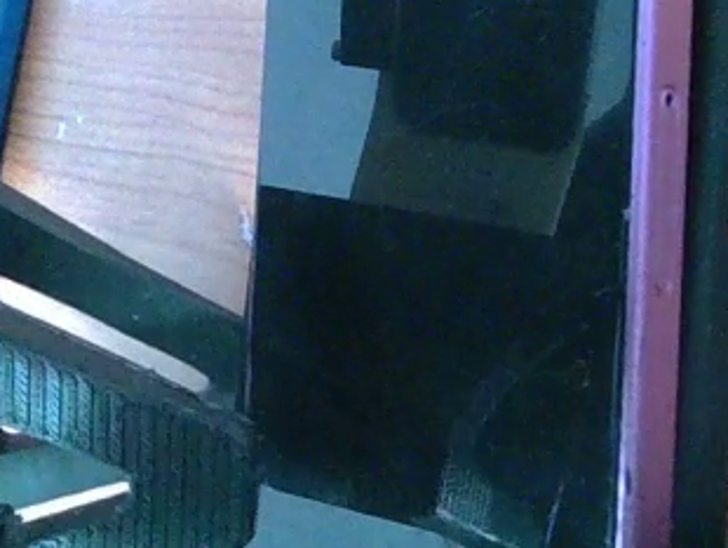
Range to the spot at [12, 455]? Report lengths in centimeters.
About 15.7 centimeters from the camera.
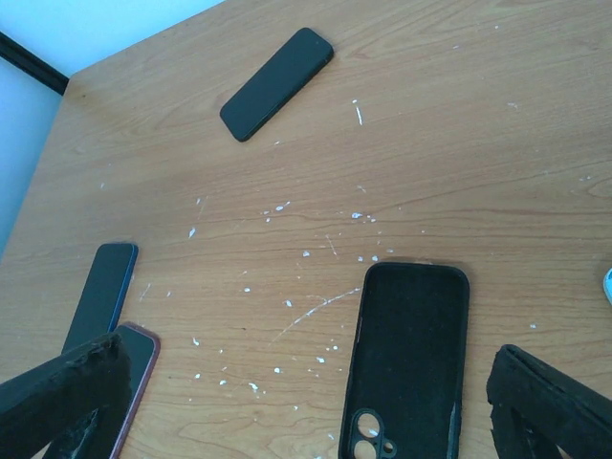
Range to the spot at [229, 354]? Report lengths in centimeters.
About 33.7 centimeters from the camera.
